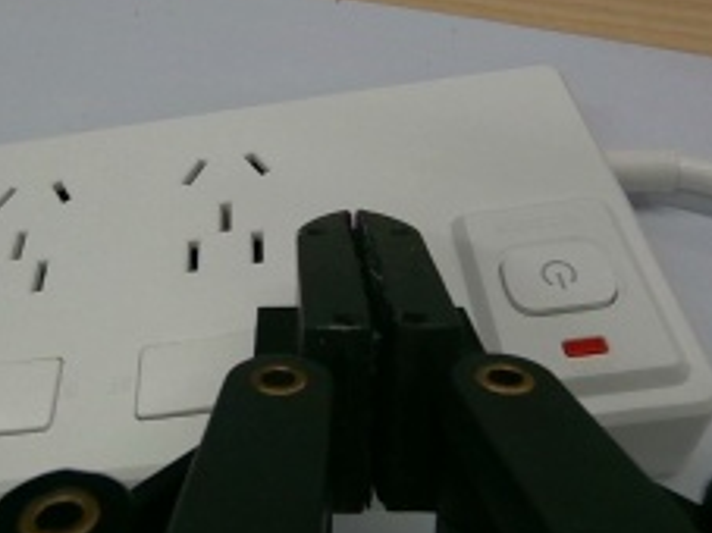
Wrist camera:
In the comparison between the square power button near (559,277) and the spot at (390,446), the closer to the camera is the spot at (390,446).
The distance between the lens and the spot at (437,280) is 8.4 cm.
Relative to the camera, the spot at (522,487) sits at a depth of 5.8 cm.
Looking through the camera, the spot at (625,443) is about 11.4 cm away.
